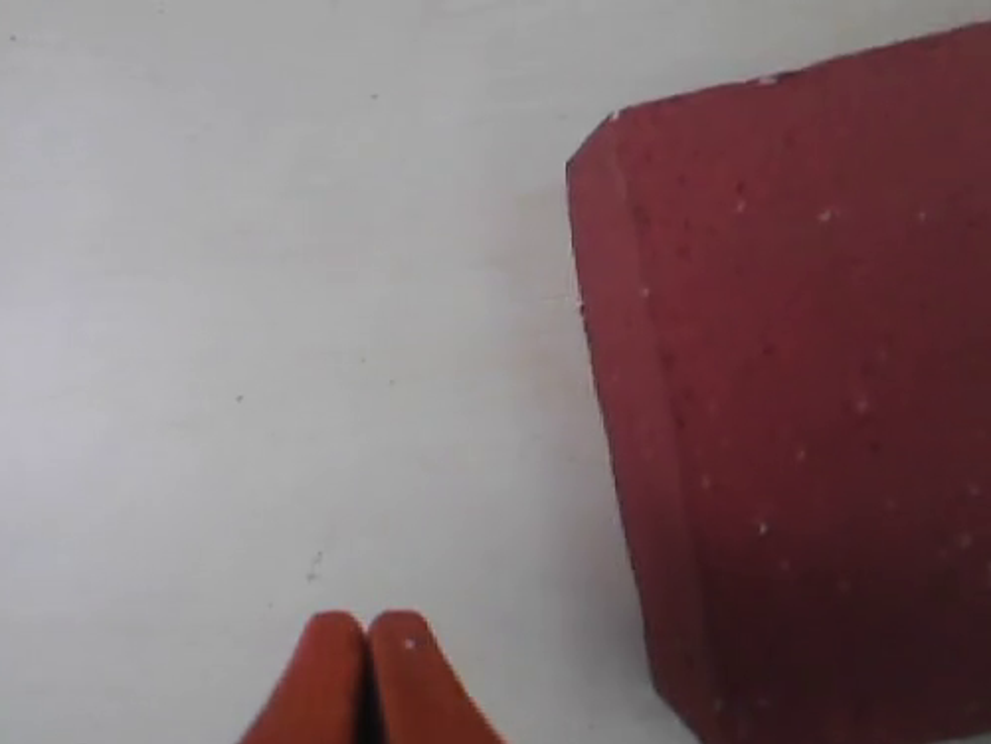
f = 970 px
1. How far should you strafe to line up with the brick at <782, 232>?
Right by 7.3 centimetres.
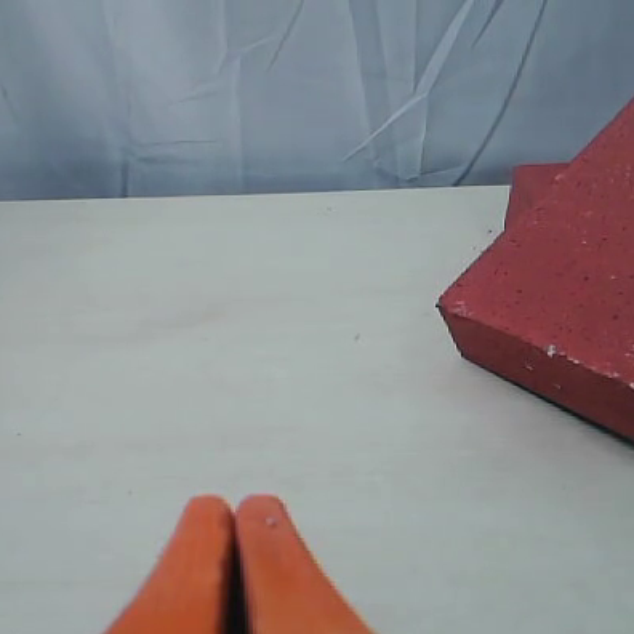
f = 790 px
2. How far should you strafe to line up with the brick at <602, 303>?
Right by 18.1 centimetres.
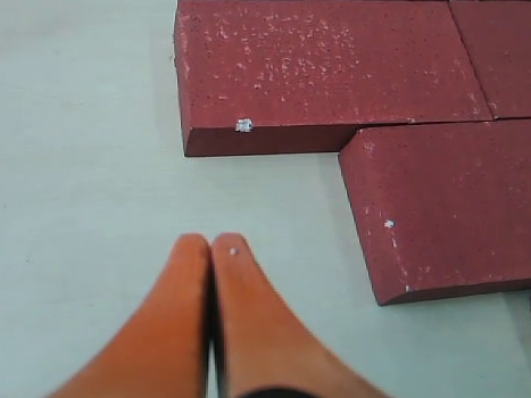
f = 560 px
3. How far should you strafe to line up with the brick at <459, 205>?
Right by 17.8 centimetres.
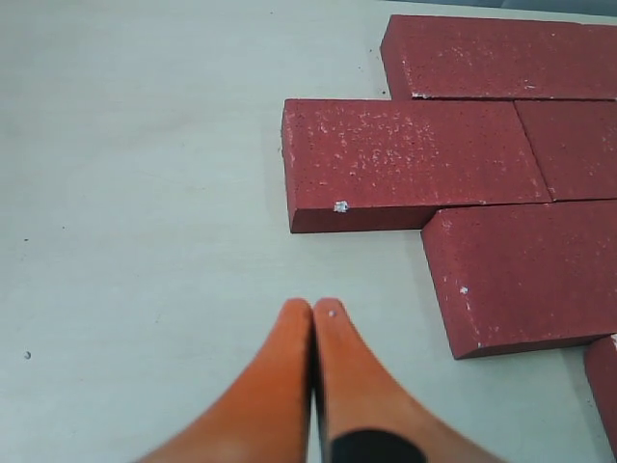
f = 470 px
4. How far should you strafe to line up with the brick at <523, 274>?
Right by 17.8 centimetres.
